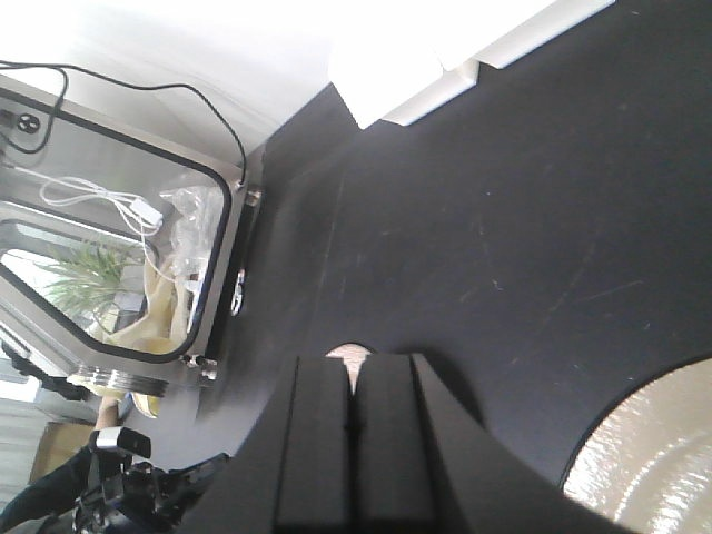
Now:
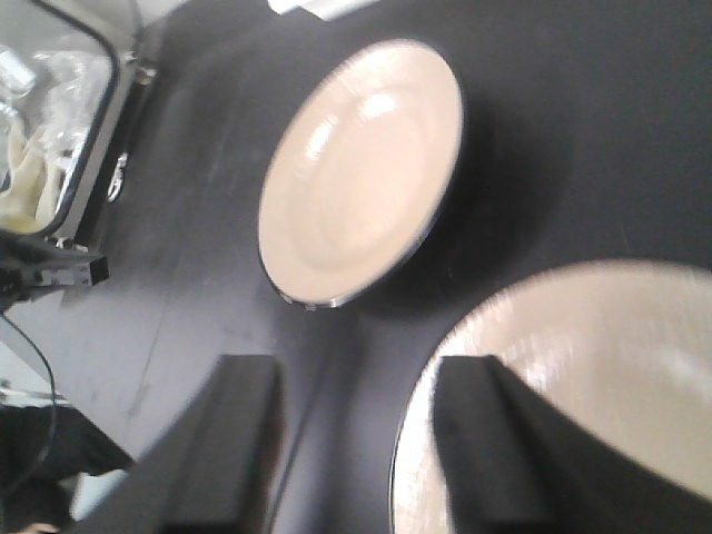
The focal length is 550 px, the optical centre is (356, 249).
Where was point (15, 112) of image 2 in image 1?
[147, 247]
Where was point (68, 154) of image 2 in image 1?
[194, 277]
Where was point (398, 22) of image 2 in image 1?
[476, 118]
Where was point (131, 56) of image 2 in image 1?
[239, 184]
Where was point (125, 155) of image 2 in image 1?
[242, 271]
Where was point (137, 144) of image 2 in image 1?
[252, 260]
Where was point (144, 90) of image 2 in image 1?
[253, 211]
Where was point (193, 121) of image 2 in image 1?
[298, 233]
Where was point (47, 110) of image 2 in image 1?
[174, 241]
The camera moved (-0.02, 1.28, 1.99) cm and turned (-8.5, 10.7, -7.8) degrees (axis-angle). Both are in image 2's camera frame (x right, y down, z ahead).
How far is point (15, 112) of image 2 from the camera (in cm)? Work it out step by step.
In image 1: (147, 247)
Lens distortion: small
Corrected for the turn = (147, 247) rotated by (8.5, -10.7, 7.8) degrees = (23, 121)
Disparity in y = 121 - 112 = 9 px, too small to triangulate
Depth ~ 91.4 cm
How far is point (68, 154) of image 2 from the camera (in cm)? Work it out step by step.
In image 1: (194, 277)
Lens distortion: small
Corrected for the turn = (194, 277) rotated by (8.5, -10.7, 7.8) degrees = (76, 163)
Disparity in y = 163 - 154 = 9 px, too small to triangulate
Depth ~ 94.3 cm
